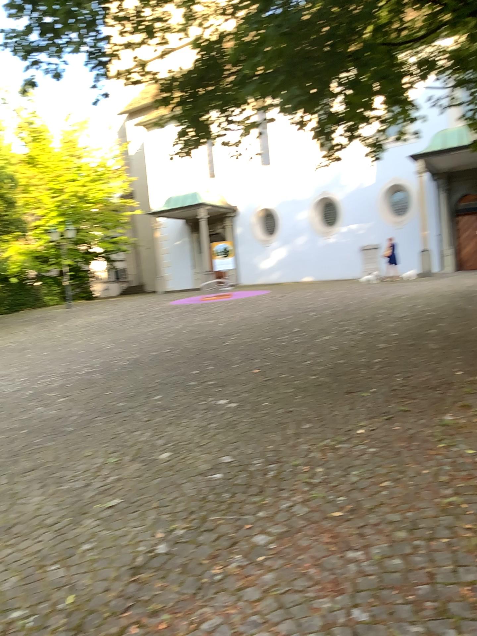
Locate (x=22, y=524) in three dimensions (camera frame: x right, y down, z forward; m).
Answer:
(-1.26, 1.25, 3.09)

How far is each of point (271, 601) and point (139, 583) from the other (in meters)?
0.60

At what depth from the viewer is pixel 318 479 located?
3.12 m

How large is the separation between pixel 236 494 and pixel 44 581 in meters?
1.10

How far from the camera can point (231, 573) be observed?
2.29 m

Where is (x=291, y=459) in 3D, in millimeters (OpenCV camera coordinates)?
(353, 984, 3496)

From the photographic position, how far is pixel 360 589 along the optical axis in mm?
2072

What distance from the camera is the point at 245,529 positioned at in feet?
8.70

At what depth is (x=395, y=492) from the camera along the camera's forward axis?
111 inches

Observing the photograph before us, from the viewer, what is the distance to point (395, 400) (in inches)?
181

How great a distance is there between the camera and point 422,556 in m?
2.21

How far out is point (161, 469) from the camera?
3617 mm

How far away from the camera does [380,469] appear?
314 cm

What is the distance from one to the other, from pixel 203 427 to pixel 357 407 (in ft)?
4.36

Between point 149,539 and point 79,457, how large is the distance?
164cm

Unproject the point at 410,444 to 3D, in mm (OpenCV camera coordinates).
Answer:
(1135, 880, 3473)
